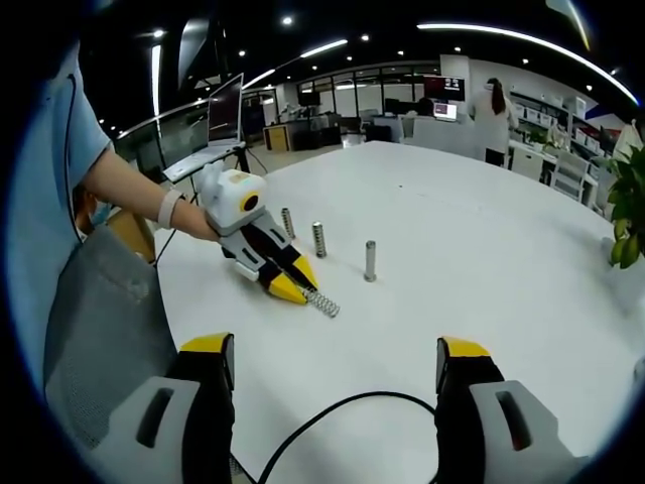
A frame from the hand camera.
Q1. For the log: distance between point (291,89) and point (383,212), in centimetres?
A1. Looks like 625.5 centimetres.

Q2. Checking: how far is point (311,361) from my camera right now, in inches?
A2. Roughly 7.7 inches from the viewpoint.

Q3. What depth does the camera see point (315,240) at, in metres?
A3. Roughly 0.312 metres.

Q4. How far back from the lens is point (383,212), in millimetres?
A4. Roughly 426 millimetres.

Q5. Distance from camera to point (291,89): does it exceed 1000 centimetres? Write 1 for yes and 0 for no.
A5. 0

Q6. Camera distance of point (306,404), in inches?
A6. It's 6.2 inches away.

